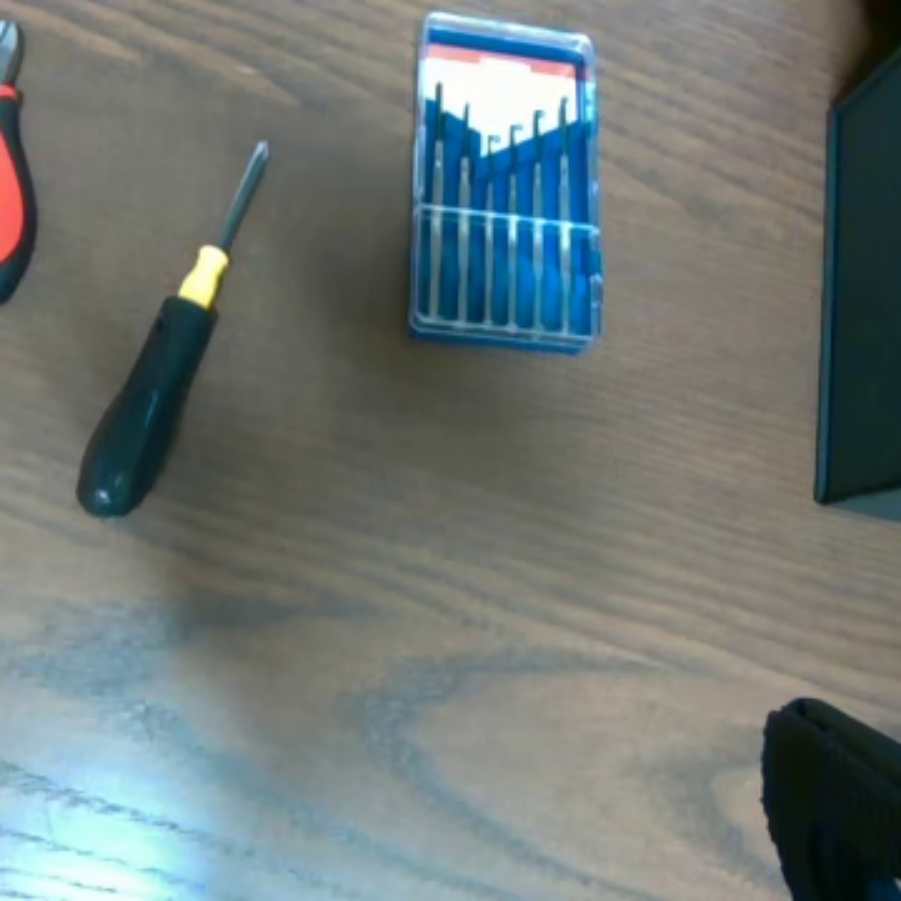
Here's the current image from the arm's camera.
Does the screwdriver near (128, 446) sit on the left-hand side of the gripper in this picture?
Yes

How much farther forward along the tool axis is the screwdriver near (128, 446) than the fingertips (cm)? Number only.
16.3

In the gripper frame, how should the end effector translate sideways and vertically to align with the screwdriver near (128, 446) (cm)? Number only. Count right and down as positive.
[-7.7, 4.0]

